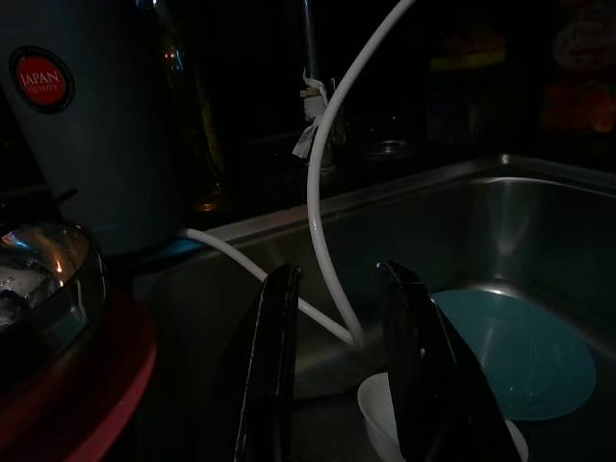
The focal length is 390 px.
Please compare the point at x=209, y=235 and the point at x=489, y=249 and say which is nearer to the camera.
point at x=209, y=235
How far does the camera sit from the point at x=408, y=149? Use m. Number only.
0.561
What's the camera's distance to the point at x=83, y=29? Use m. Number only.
0.300
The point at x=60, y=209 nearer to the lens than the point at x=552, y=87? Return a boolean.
true
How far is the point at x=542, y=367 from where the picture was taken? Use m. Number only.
0.456
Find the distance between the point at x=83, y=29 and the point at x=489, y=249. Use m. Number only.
0.521
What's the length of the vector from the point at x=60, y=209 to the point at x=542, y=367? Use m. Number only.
0.529
